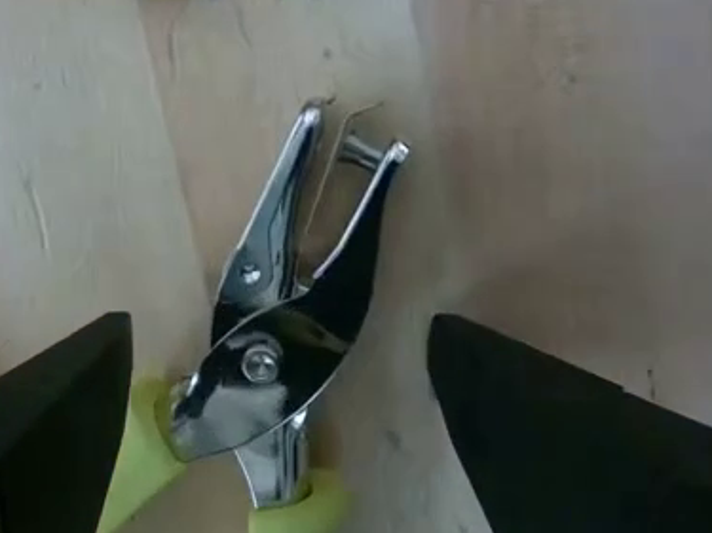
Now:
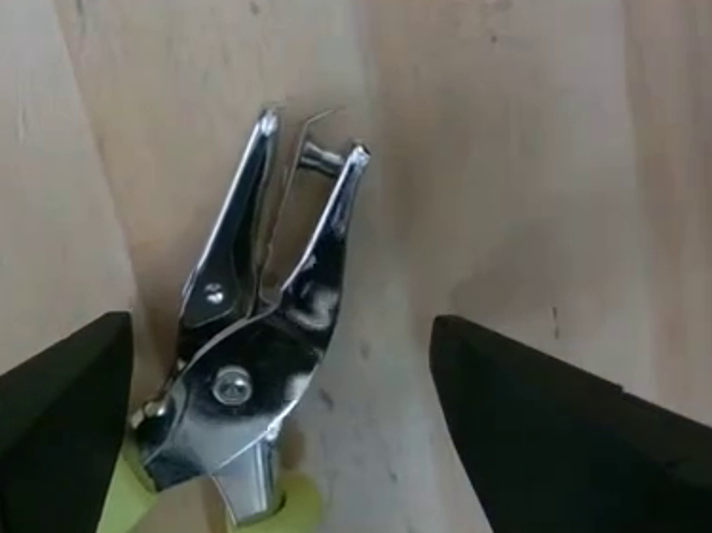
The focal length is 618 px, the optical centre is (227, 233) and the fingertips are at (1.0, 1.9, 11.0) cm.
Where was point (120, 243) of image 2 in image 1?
[195, 263]
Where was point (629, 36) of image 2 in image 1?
out of view
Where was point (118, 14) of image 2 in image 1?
[204, 61]
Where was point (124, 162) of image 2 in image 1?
[203, 191]
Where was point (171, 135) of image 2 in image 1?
[245, 169]
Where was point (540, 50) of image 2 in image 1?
[620, 83]
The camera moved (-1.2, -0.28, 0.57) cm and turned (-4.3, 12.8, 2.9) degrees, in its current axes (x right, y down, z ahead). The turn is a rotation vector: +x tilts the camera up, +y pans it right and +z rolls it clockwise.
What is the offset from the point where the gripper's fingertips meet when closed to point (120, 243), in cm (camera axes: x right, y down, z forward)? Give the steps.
Same point in image 1: (195, 263)
Lens distortion: small
Without the rotation = (195, 263) rotated by (4.3, -12.8, -2.9) degrees = (53, 222)
Parallax in x = 53 − 120 = -67 px
Pixels from centre = 53 − 227 = -174 px
Depth = (focal length × move right − pixels from centre × move ahead) ÷ parallax = (618 × (-1.2) − (-174) × 0.57) ÷ (-67) = (-741.6 − (-99.18)) ÷ (-67) = -642.42 ÷ (-67) = 9.6 cm
Right of the camera = (x − centre x) × depth ÷ focal length = (120 − 227) × 9.6 ÷ 618 = -1.7 cm
Down from the camera = (y − centre y) × depth ÷ focal length = (243 − 233) × 9.6 ÷ 618 = 0.2 cm
Offset = (right, down, depth) − fingertips = (-1.7, 0.2, 9.6) − (1.0, 1.9, 11.0) = (-2.7, -1.7, -1.4) cm
Would the fingertips close on that exact spot? no
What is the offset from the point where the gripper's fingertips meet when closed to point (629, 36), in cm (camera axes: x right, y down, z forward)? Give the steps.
Same point in image 1: out of view, so can't triangulate
Depth by eye ≈ 9.4 cm
Right of the camera = (x − centre x) × depth ÷ focal length = (629 − 227) × 9.4 ÷ 618 = 6.1 cm
Down from the camera = (y − centre y) × depth ÷ focal length = (36 − 233) × 9.4 ÷ 618 = -3.0 cm
Offset = (right, down, depth) − fingertips = (6.1, -3.0, 9.4) − (1.0, 1.9, 11.0) = (5.1, -4.9, -1.6) cm
Would the fingertips close on that exact spot? no
